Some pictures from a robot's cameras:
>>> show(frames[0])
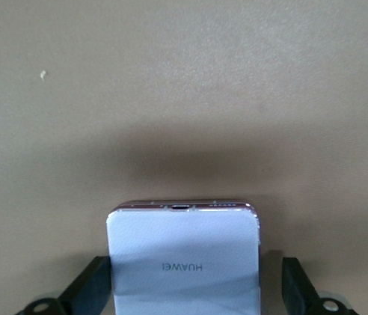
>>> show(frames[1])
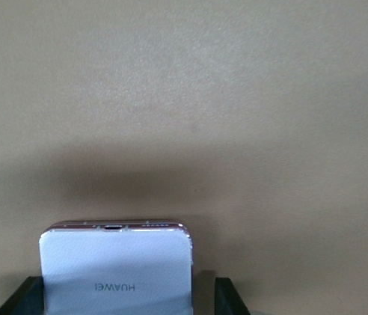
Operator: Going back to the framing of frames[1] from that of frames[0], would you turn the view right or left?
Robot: right
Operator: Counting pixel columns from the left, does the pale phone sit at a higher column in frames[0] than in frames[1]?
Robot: yes
